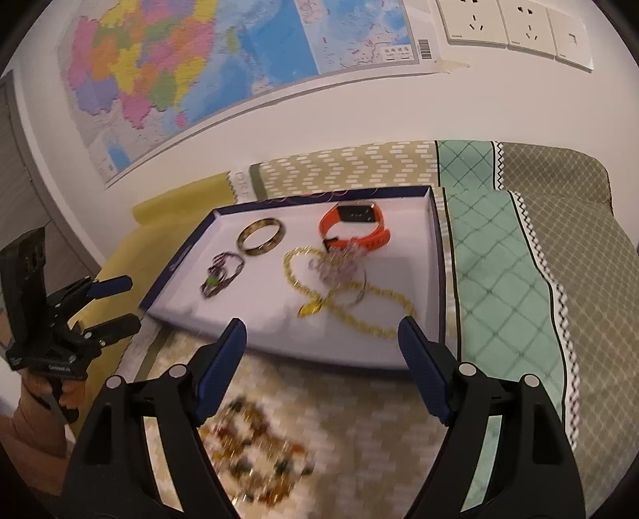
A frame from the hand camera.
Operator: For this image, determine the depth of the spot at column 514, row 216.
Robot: About 0.197 meters
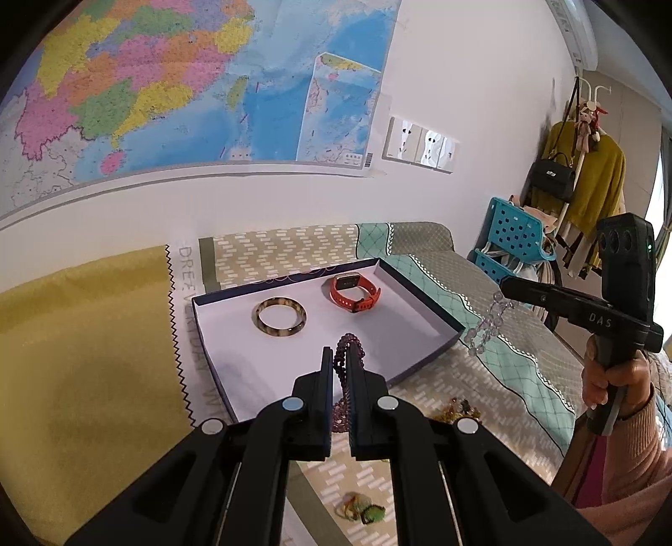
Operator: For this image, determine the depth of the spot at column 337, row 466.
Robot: About 0.182 meters
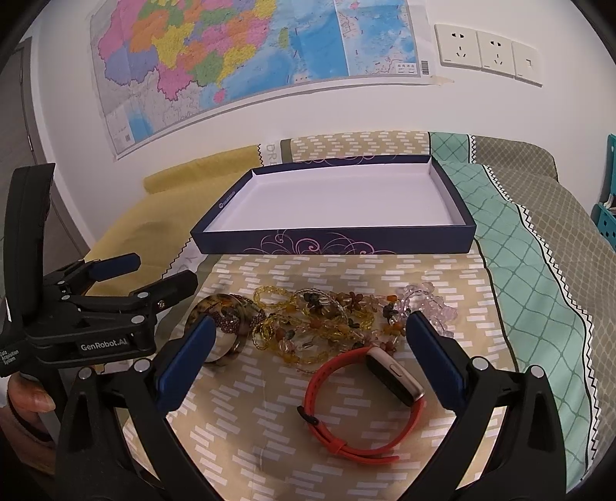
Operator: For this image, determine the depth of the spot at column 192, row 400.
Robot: About 0.124 meters
